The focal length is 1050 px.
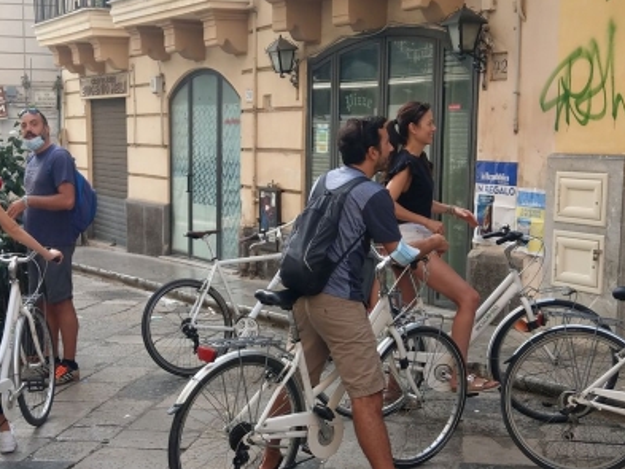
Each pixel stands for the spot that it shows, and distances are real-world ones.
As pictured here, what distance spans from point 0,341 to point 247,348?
2216 mm

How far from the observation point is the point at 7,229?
18.6 ft

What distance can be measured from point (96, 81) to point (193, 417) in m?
13.7

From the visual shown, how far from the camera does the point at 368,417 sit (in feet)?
15.1

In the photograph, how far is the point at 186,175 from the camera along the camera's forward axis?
14824 millimetres

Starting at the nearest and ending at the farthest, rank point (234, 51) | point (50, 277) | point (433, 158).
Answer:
point (50, 277)
point (433, 158)
point (234, 51)

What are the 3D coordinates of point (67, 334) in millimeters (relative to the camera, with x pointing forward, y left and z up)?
(7206, 1712, -700)

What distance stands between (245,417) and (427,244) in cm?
165

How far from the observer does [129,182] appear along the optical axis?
54.3 ft

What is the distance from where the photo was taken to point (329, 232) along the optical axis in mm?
4514

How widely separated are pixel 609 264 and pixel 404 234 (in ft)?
8.51

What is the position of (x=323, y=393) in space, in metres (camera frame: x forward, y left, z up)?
(4.81, -0.05, -0.73)

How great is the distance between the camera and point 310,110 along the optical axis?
39.1 feet

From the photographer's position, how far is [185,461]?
4512 mm

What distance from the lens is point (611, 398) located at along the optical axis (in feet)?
16.6

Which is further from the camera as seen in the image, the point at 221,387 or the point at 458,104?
the point at 458,104

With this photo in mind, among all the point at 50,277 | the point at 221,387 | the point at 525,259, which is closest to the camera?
the point at 221,387

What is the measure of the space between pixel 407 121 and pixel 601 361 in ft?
5.90

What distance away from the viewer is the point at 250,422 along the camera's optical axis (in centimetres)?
467

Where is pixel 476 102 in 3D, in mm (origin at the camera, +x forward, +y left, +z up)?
(9590, -1468, 1187)

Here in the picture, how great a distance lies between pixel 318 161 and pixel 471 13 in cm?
308

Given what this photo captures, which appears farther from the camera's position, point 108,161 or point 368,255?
point 108,161

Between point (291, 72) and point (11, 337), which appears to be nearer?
point (11, 337)
